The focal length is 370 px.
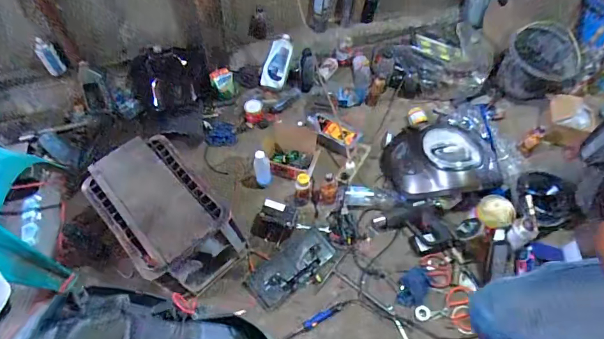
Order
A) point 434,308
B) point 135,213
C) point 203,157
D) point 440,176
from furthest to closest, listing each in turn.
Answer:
point 203,157
point 440,176
point 434,308
point 135,213

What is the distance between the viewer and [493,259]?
1.19 metres

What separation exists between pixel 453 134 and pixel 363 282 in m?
0.63

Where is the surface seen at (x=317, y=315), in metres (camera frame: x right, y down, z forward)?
(0.046, 0.445, 1.139)

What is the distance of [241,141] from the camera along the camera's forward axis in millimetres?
1503

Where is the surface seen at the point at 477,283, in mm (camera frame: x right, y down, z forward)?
(551, 358, 1178)

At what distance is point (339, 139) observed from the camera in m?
1.42

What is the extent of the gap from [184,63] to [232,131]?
0.35 metres

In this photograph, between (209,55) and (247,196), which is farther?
(209,55)

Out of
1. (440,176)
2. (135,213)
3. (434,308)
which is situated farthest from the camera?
(440,176)

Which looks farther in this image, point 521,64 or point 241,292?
point 521,64

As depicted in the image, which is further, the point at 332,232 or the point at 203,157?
the point at 203,157

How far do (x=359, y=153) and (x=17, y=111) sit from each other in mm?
1438

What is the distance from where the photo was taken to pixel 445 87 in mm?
1567

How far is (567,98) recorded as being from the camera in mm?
1552

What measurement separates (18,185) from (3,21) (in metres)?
0.60

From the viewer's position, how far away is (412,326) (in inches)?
43.90

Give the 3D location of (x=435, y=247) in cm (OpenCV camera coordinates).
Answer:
(43.3, 25.3, 121.5)

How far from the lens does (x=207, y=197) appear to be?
42.04 inches

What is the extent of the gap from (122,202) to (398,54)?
118.2cm

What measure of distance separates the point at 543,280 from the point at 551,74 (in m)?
1.22

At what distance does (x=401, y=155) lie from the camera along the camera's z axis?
1332mm

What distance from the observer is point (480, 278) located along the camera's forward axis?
119.3 cm
